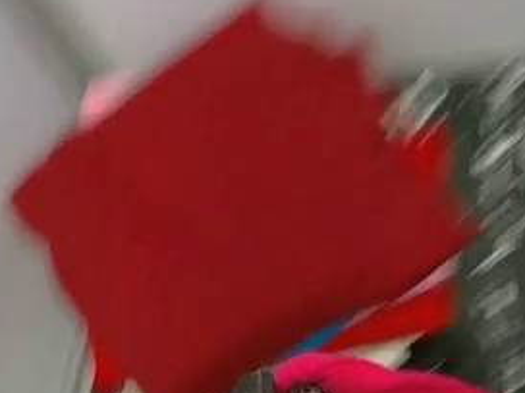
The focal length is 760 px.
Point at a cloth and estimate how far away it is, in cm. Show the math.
Pixel: (242, 209)
Endpoints: (78, 310), (383, 112)
Apparent span = sqrt((383 - 78)^2 + (310 - 112)^2) = 364 px
Physical span ≈ 21.6 cm
Distance = focal length * physical span / apparent span = 760 * 21.6 / 364 = 45.1 cm
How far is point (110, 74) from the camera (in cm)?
69.4
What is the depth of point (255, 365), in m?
0.432
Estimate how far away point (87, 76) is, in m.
0.659
